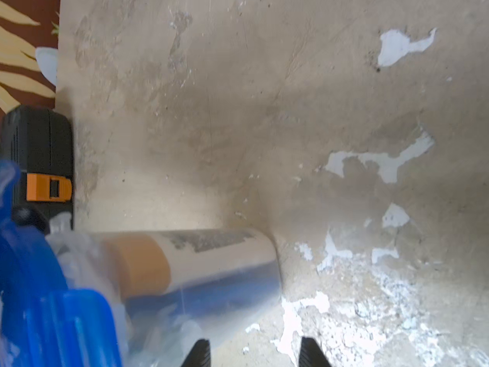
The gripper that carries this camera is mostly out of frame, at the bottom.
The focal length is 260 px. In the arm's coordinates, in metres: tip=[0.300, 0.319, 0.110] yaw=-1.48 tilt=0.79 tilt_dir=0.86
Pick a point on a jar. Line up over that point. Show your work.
Jar: pixel (205, 264)
Where the gripper would land: (339, 295)
Error right in the picture ≈ -0.047 m
Error up in the picture ≈ 0.024 m
Picture right, in the arm's axes = (cos(yaw), sin(yaw)) = (cos(-1.48), sin(-1.48)) = (0.091, -0.996)
Picture up, in the arm's axes = (-sin(yaw), cos(yaw)) = (0.996, 0.091)
Move = error right × picture right + error up × picture up = -0.047 × (0.091, -0.996) + 0.024 × (0.996, 0.091) = (0.020, 0.049) m
New position = tip + move = (0.300, 0.319) + (0.020, 0.049) = (0.320, 0.368) m
Distance to move = √(0.020² + 0.049²) = 0.053 m
Lined up already (within 0.02 m)? 0.053 ≥ 0.02, so no
